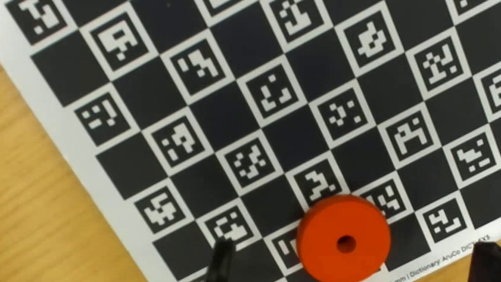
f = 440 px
1. Ignore everything else; how wide is the orange disc? No need to be exact. Tell me briefly.
The real width of the orange disc is roughly 36 mm.
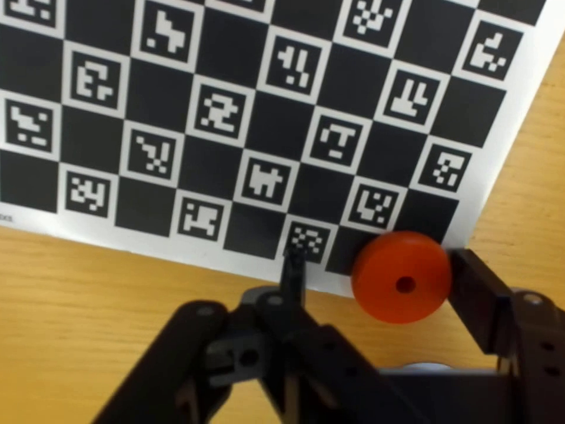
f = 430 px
2. Ignore everything else; how wide is the orange pierced disc? No need to be exact. Tell me briefly.
The real width of the orange pierced disc is roughly 36 mm.
